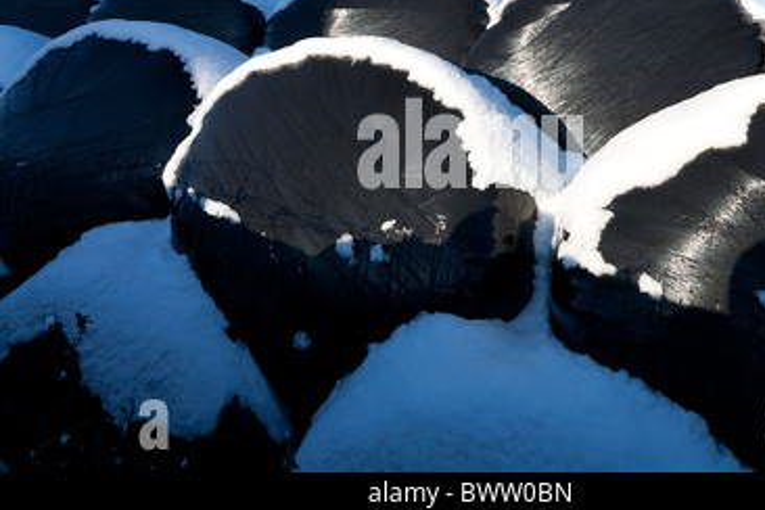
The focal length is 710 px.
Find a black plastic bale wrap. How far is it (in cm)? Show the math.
Location: (320, 205)
Endpoints: (195, 138), (513, 314)
Apparent size = sqrt((513 - 195)^2 + (314 - 138)^2) = 363 px
Actual size ≈ 118.0 cm
Depth = focal length * actual size / apparent size = 710 * 118.0 / 363 = 230.8 cm
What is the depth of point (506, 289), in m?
2.16
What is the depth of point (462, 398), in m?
1.96
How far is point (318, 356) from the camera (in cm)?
228.5
